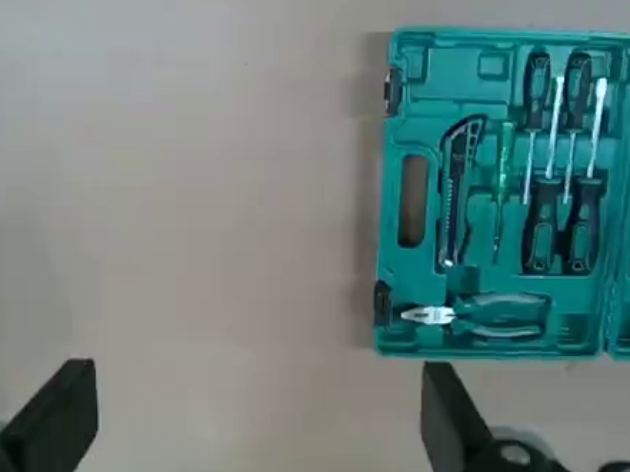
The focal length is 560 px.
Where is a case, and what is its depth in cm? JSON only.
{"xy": [625, 268], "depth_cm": 59.1}
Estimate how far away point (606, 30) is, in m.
0.576
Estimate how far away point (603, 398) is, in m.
0.660
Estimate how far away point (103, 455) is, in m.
0.682
